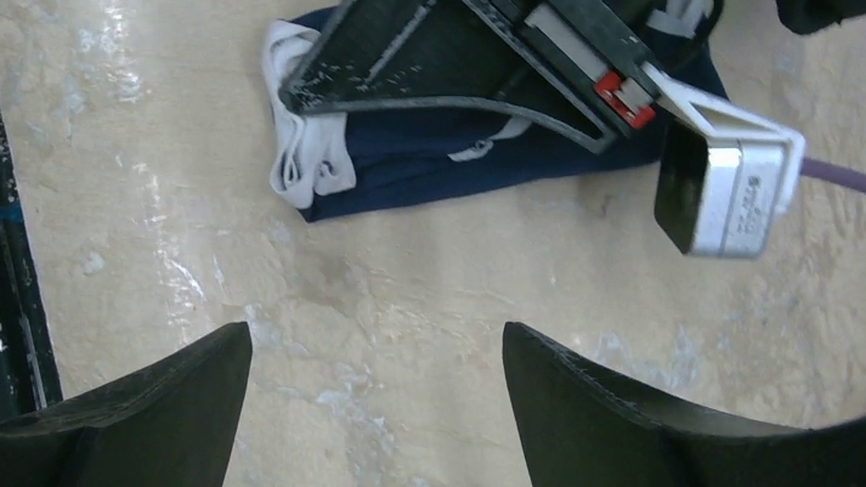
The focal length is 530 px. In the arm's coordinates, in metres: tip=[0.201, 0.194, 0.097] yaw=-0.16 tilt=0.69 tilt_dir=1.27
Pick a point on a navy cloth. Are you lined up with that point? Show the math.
Navy cloth: at (401, 141)
Spot straight below the gripper: (352, 271)
Offset right in the image ≈ 0.019 m
Offset up in the image ≈ 0.057 m
Image right, in the arm's axes = (cos(yaw), sin(yaw)) = (cos(-0.16), sin(-0.16)) = (0.987, -0.159)
Image up, in the arm's axes = (-sin(yaw), cos(yaw)) = (0.159, 0.987)
Move = offset right × image right + offset up × image up = 0.019 × (0.987, -0.159) + 0.057 × (0.159, 0.987) = (0.028, 0.053) m
Target = tip + move = (0.201, 0.194) + (0.028, 0.053) = (0.229, 0.247) m
Distance to move = √(0.028² + 0.053²) = 0.060 m
Lined up (within 0.02 m)? 0.060 ≥ 0.02, so no
